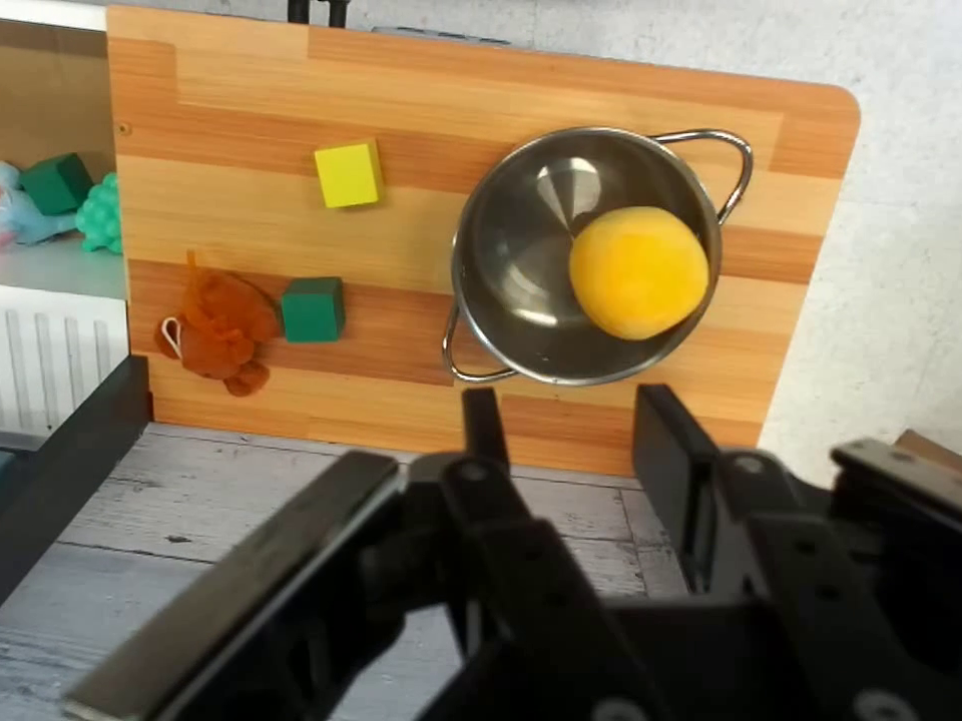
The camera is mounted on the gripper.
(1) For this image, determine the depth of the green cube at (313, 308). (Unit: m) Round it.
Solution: Approx. 0.41 m
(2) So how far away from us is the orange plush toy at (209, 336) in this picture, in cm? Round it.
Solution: Approx. 41 cm
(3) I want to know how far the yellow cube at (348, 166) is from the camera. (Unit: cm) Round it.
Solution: Approx. 37 cm
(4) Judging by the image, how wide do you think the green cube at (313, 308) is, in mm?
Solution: Approx. 34 mm
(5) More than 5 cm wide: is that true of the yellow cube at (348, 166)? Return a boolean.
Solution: False
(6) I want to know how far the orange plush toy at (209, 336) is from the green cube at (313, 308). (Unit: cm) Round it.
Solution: Approx. 6 cm
